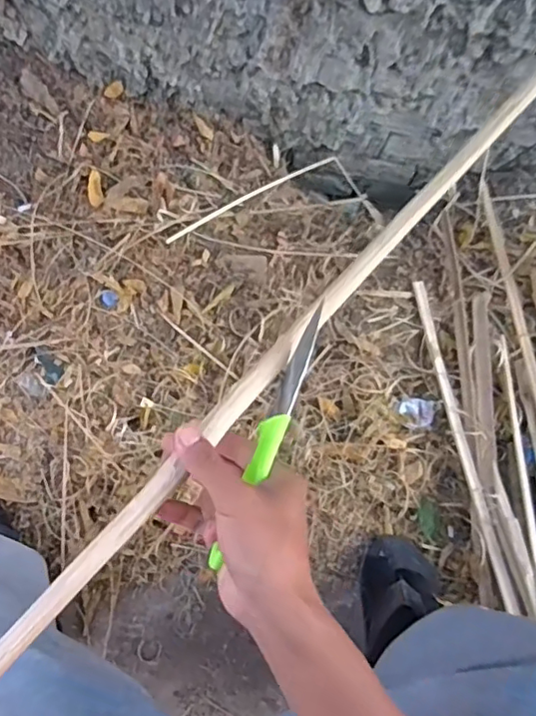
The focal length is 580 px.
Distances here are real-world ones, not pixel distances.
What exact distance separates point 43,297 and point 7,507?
313mm

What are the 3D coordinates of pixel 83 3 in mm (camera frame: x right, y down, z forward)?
(-254, -475, 837)

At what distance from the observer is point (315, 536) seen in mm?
817

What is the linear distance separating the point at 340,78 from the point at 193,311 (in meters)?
0.388

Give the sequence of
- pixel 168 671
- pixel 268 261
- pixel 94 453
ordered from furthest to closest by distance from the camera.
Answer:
pixel 268 261 → pixel 94 453 → pixel 168 671

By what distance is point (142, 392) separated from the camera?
85.1cm

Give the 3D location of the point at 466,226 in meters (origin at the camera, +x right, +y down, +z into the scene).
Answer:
(0.307, -0.200, 0.993)

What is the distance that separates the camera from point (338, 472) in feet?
2.723

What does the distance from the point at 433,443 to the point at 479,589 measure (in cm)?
20.8

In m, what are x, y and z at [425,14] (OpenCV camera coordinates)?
(0.190, -0.419, 0.812)

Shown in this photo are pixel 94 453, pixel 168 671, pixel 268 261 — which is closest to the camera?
pixel 168 671

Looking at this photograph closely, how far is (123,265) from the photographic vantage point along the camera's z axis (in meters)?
0.885

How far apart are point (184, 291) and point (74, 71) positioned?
0.378 m

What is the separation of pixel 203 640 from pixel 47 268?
579mm

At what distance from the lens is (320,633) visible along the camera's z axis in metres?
0.321

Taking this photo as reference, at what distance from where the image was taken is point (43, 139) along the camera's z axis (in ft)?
2.946

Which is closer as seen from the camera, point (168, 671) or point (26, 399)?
point (168, 671)

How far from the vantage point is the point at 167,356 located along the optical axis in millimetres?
874

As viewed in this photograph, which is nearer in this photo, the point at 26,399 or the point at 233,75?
the point at 26,399

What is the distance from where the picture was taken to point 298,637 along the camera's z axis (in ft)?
1.050

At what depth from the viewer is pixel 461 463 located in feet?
2.784

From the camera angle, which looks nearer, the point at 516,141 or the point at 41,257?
the point at 41,257

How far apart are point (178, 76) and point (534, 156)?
560 millimetres
